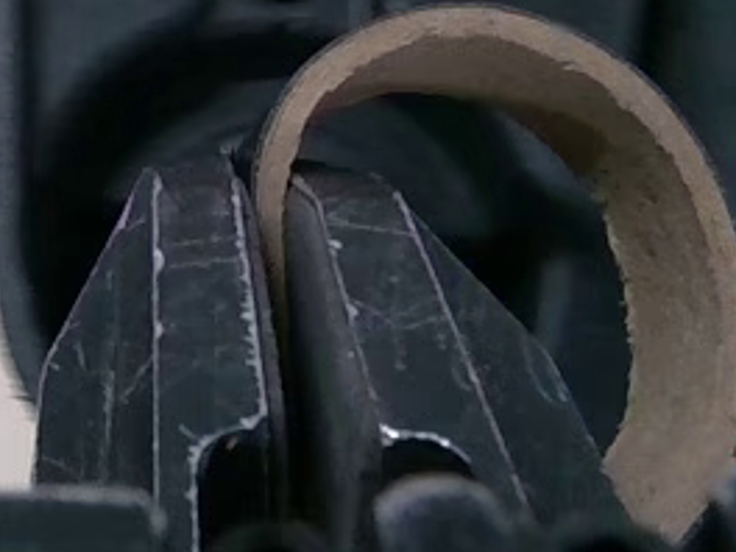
> Depth reading at point (439,347)? Measure in cm. Number only.
7.3
> Can you measure point (439,347) to point (107,310)? Measure in cm. Number only.
2.3
> Need depth of point (68,349) from the camera. Measure in cm. Number only.
7.4
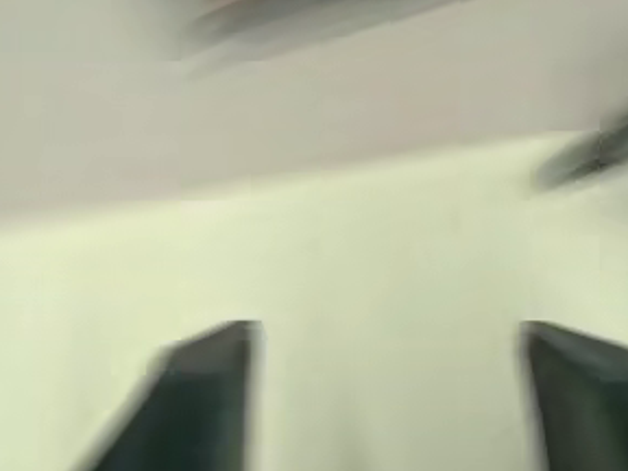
> Depth reading at point (613,391)? Measure in cm. Number only.
7.8
> Can you measure point (596,400) to point (613,391)? Measure in cm. Number only.
0.2
> Need depth of point (173,413) from the camera. Measure in cm. Number only.
7.4
